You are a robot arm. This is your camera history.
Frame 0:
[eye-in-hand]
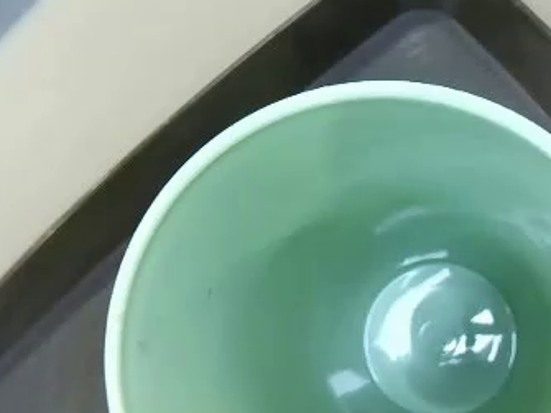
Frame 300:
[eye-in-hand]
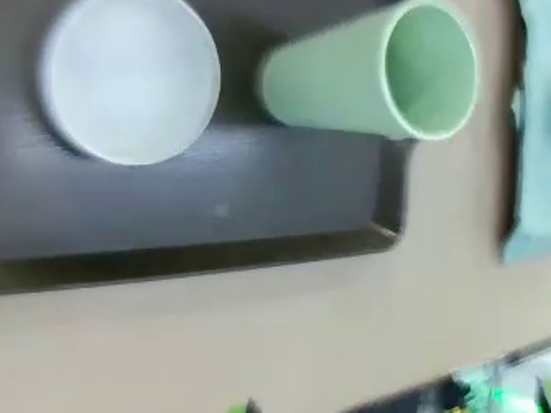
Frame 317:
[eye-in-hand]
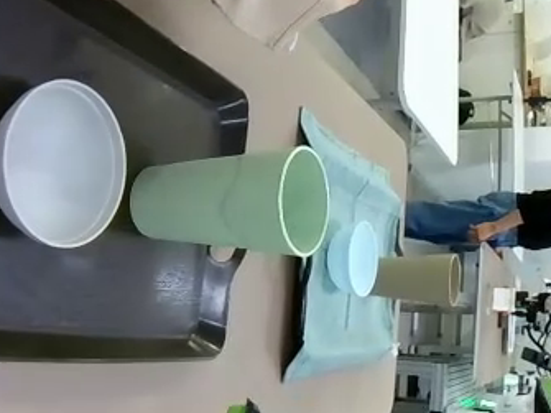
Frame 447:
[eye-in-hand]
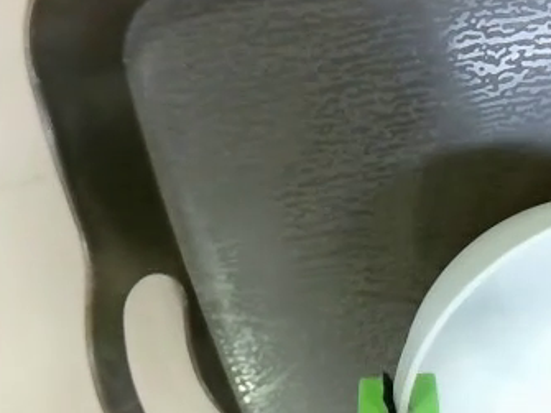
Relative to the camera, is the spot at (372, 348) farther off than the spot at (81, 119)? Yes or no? yes
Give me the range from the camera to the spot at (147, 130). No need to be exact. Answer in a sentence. The camera is 169 mm from the spot at (147, 130).
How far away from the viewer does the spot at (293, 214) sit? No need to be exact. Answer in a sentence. I'd say 178 mm.
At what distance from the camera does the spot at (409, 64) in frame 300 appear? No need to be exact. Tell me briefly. Close to 412 mm.
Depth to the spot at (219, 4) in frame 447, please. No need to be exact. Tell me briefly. Roughly 156 mm from the viewpoint.
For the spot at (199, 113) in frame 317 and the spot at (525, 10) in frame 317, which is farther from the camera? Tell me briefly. Farther: the spot at (525, 10) in frame 317
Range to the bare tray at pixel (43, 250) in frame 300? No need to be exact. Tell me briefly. 407 mm, roughly.
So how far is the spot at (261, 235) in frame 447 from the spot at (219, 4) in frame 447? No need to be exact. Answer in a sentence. That's roughly 69 mm.
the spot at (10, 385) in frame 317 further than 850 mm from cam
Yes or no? no
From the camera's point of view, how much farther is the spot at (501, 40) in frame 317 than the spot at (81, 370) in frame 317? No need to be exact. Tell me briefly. Estimated 3692 mm.
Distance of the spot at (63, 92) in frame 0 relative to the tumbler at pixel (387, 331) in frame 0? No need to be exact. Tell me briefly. roughly 206 mm
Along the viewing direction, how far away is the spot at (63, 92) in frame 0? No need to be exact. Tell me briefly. Roughly 297 mm from the viewpoint.
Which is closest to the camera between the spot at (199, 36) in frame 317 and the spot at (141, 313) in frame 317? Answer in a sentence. The spot at (141, 313) in frame 317 sits closer.
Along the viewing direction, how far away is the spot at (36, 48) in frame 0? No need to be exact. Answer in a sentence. Its depth is about 307 mm.
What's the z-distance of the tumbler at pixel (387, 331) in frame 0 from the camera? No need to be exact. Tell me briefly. Maybe 201 mm.
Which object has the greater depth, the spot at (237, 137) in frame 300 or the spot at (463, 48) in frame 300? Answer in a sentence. That would be the spot at (237, 137) in frame 300.
